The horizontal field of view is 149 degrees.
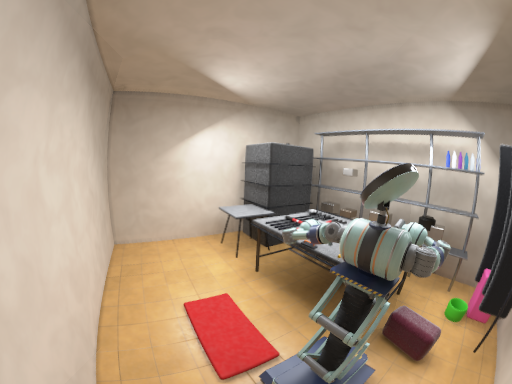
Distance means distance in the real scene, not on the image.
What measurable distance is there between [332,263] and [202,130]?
2.979 metres

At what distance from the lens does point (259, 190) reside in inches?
131.81

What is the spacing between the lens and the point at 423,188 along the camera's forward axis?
7.285 feet

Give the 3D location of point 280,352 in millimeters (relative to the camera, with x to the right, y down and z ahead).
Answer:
(192, 1259, 1183)

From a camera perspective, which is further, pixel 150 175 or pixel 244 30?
pixel 150 175

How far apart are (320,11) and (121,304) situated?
3127mm

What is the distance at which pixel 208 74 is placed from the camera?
226.4 cm

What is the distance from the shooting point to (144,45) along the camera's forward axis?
1.358m

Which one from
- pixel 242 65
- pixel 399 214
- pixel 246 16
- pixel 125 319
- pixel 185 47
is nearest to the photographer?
pixel 246 16

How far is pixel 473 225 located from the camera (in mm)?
1488

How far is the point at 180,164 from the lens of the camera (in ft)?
10.544

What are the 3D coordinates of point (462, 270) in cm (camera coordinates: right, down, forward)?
(298.9, 113.6, 155.2)

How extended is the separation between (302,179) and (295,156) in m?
0.446

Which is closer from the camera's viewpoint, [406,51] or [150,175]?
[406,51]

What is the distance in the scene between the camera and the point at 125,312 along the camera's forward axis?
4.479 ft

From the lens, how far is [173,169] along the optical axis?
10.372ft

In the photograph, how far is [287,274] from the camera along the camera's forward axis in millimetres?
2422

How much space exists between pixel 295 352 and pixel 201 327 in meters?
0.807

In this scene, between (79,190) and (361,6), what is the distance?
2718mm

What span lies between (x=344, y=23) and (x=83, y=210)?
2.815 m

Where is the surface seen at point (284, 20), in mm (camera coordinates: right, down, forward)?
(227, -1364, 1142)

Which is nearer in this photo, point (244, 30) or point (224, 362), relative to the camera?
point (224, 362)

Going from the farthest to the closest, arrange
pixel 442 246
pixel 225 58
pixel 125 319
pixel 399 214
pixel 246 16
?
1. pixel 399 214
2. pixel 225 58
3. pixel 125 319
4. pixel 246 16
5. pixel 442 246
